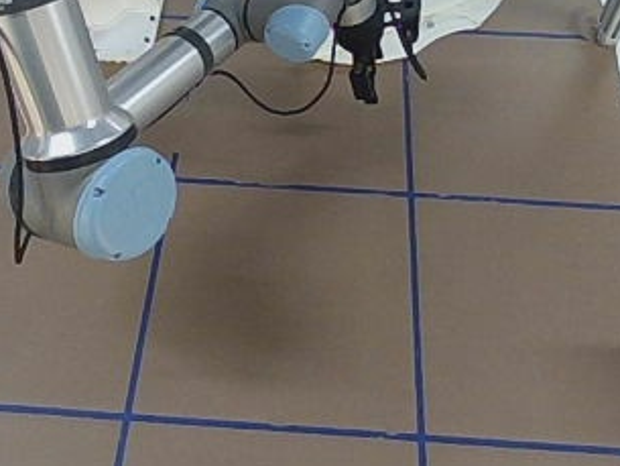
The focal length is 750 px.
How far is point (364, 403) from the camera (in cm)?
103.2
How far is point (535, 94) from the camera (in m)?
1.366
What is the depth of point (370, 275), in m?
1.147
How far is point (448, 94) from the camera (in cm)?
136.6
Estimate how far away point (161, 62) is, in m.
0.952
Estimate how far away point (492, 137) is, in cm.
130.7
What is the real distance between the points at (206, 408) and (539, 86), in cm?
84.2
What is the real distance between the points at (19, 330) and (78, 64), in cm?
54.1
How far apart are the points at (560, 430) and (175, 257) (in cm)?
60.2
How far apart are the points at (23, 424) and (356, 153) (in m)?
0.671
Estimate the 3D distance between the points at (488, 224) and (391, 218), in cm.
15.5
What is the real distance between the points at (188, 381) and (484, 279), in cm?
47.1
